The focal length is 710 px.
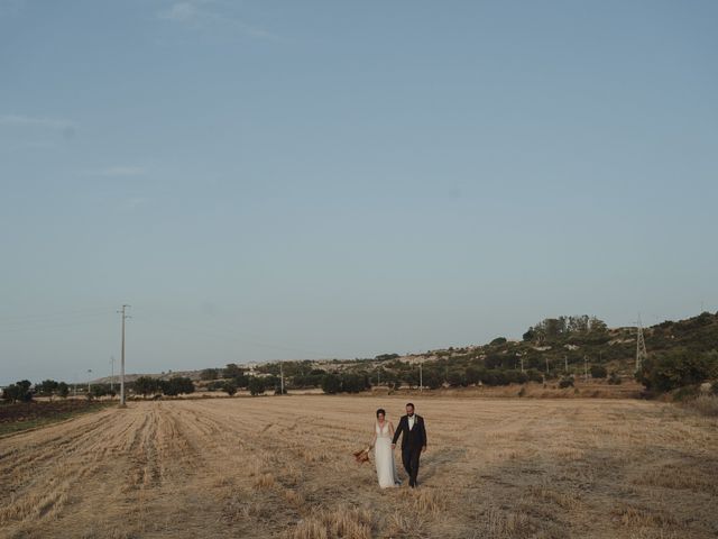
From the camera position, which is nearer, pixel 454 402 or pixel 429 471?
pixel 429 471

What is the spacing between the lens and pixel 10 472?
2127 cm

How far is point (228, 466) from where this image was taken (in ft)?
70.0

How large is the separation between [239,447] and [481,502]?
1501cm

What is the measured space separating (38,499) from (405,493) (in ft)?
26.5

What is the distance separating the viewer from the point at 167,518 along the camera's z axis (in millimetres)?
13539

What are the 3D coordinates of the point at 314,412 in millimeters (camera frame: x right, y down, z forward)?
(-3575, 11539, 57406)

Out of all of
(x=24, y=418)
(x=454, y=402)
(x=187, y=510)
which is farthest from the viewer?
(x=454, y=402)

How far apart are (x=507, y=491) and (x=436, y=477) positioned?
106 inches

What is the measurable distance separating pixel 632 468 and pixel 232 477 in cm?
1051

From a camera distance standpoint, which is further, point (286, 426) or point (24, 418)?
point (24, 418)

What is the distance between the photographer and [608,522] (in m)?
12.2

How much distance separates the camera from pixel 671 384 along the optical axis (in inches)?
2359

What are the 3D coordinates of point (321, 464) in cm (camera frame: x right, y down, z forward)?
(-113, 586, 2142)

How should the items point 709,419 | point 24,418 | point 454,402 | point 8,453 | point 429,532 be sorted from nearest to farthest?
point 429,532 < point 8,453 < point 709,419 < point 24,418 < point 454,402

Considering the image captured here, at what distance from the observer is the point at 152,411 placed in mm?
69750

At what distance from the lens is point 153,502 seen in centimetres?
1532

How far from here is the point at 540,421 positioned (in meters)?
39.3

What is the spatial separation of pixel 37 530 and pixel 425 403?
196 feet

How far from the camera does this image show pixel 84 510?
14.5 m

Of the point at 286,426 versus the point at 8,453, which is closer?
the point at 8,453

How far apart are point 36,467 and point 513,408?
135 ft

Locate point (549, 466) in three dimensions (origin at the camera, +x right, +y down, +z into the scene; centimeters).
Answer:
(523, 541, 1956)
